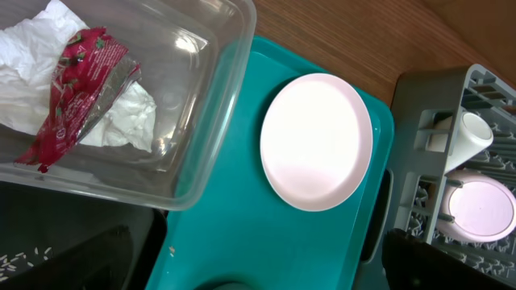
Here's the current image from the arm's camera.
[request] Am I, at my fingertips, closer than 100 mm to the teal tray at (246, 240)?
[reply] no
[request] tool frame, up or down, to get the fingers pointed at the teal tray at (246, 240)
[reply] down
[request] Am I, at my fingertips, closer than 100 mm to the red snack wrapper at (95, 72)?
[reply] no
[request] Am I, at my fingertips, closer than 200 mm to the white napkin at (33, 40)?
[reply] no
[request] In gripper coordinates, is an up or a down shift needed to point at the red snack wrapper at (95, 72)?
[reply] up
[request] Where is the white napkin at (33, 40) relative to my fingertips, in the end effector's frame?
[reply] left: 188 mm; up: 56 mm; forward: 161 mm
